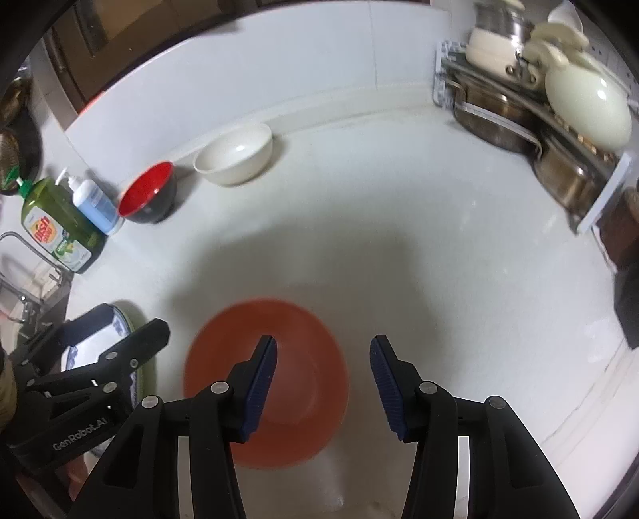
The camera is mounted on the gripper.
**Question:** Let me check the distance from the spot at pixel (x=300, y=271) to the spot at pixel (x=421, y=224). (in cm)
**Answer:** 14.6 centimetres

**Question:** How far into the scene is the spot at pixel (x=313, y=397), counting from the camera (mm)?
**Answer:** 186 millimetres

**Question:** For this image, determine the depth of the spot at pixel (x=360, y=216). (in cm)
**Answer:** 27.6 centimetres

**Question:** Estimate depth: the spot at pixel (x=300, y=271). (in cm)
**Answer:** 25.2 centimetres

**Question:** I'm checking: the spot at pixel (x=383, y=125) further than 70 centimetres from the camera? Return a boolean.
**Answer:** False

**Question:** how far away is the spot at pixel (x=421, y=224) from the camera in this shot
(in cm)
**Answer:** 25.9 centimetres

